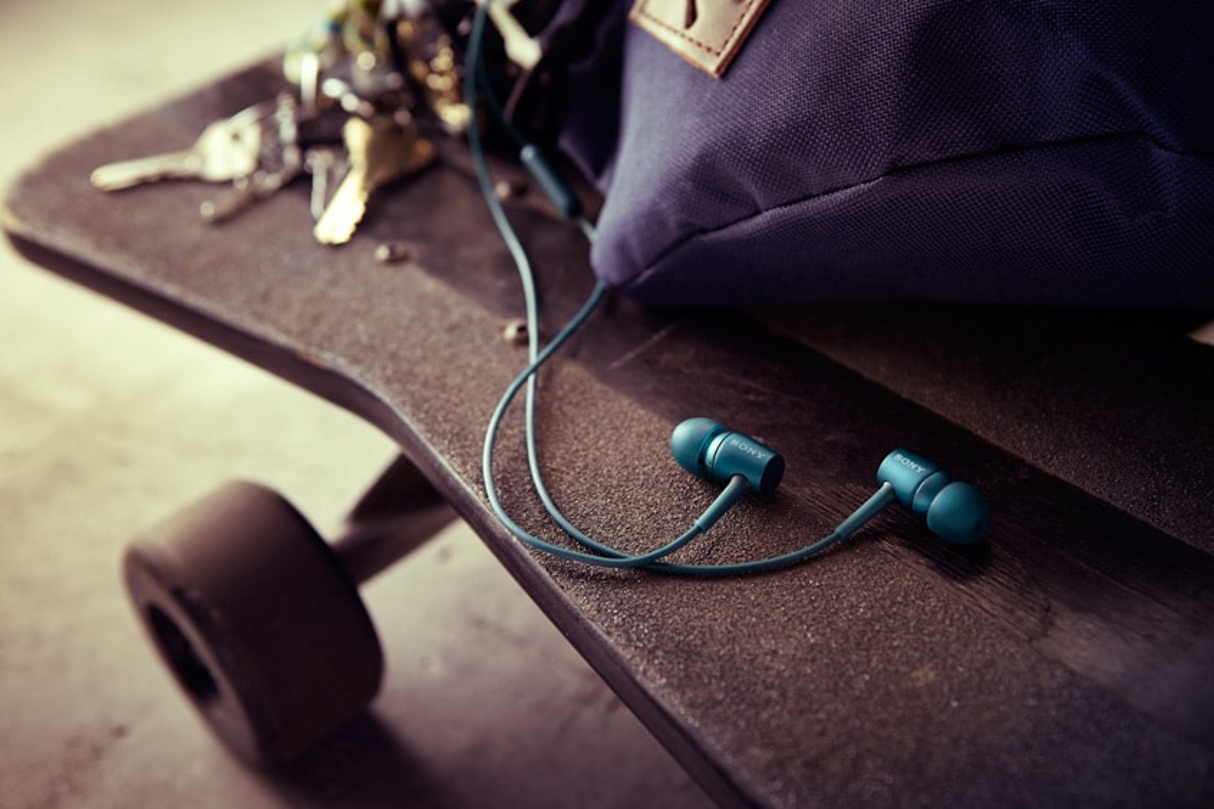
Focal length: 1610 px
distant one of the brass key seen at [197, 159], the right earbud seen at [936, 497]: The brass key
